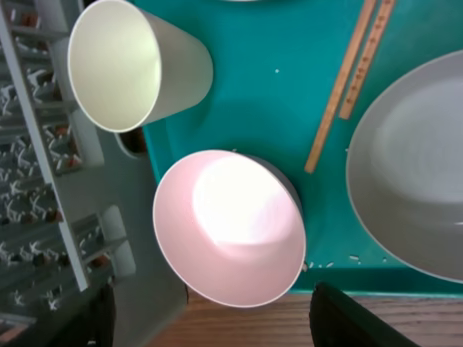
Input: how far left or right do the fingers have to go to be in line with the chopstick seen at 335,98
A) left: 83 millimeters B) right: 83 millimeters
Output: B
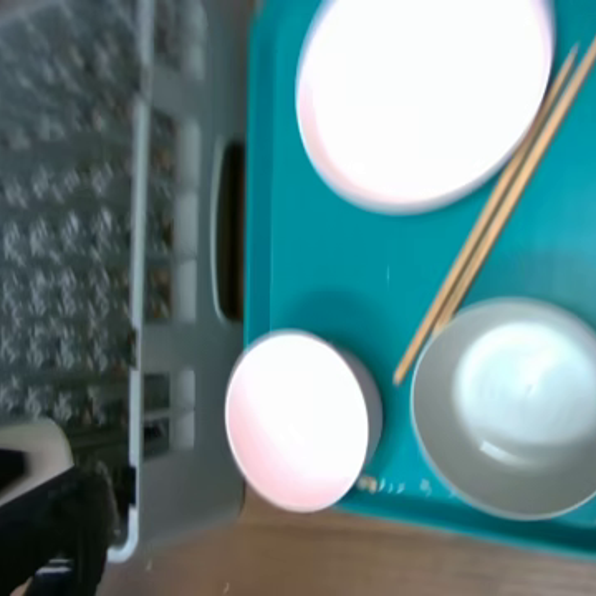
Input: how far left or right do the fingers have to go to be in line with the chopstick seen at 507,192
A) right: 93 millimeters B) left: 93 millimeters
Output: A
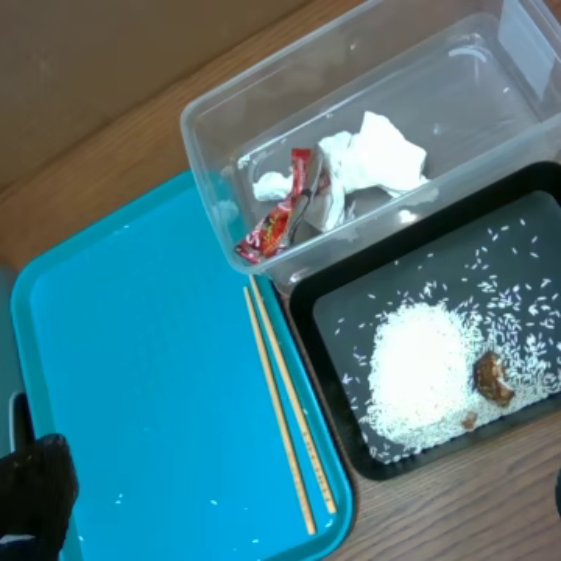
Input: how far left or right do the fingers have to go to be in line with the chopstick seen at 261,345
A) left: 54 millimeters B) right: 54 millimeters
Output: A
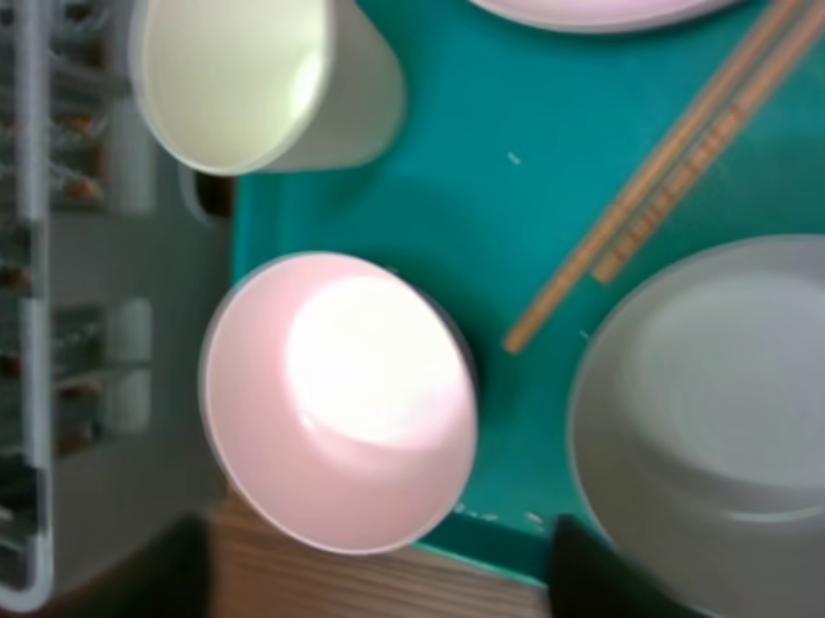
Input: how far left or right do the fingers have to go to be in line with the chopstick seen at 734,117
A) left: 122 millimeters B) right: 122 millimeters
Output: B
